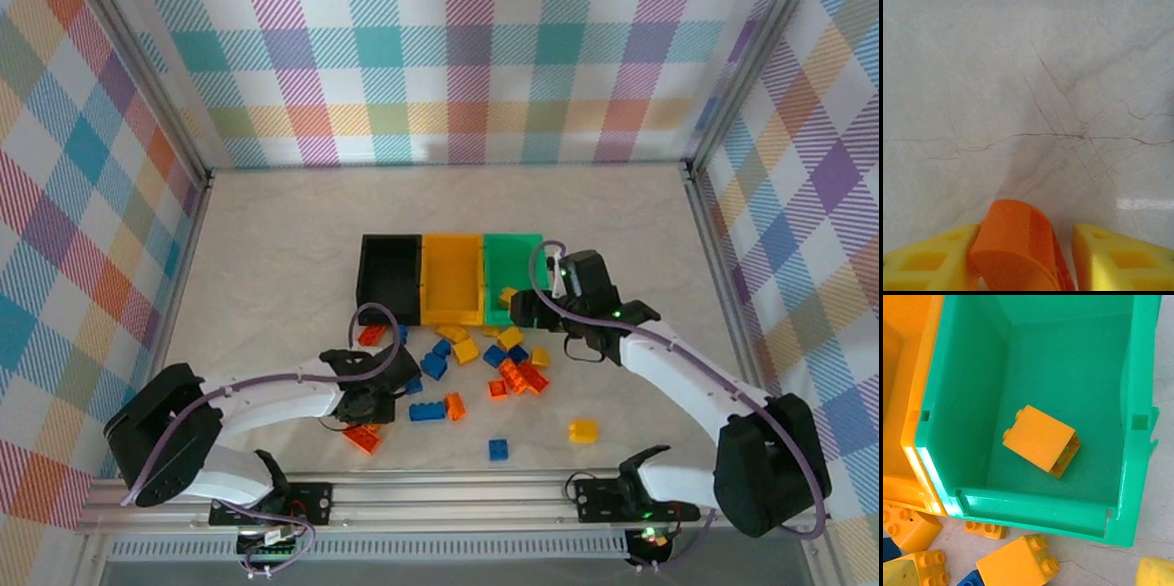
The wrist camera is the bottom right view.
Current distance from fingertips to the green bin @ x=1140, y=380?
[a] 9 centimetres
[b] 5 centimetres
Answer:
a
Does the TCP fall short of the yellow brick @ x=1040, y=440 after 6 centimetres along its heading?
[a] No
[b] Yes
Answer:
b
Say the move that gets the fingers lined up with the yellow brick @ x=1040, y=440. No need to be exact.
Answer:
1 centimetre to the right and 1 centimetre up
